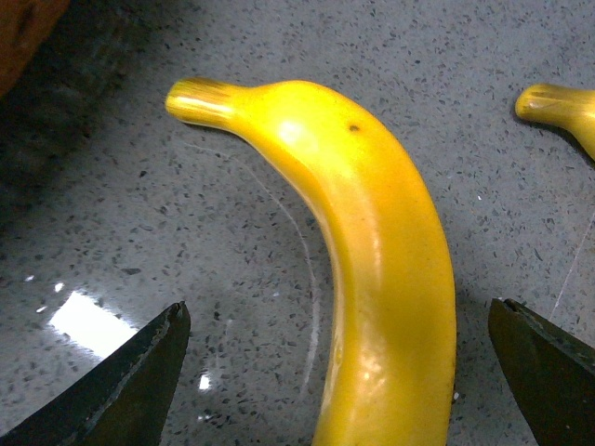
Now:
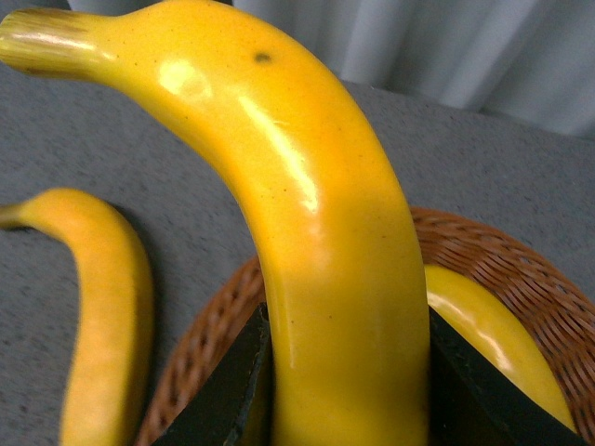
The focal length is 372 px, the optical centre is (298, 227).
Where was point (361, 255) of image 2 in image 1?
moved
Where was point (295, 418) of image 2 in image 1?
moved
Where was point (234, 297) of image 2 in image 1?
out of view
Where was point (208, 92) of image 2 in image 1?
moved
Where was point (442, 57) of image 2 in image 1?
out of view
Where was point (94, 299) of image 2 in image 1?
out of view
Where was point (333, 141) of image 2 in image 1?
moved
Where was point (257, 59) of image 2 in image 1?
moved
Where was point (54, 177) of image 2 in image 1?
[563, 51]
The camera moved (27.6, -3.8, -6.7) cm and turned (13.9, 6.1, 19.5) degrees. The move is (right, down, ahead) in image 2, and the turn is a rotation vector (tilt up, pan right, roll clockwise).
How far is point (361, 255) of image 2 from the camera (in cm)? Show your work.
Match in image 1: it moved, so can't triangulate
Depth ~ 7.1 cm
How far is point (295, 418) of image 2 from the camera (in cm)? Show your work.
Match in image 1: it moved, so can't triangulate
Depth ~ 7.5 cm
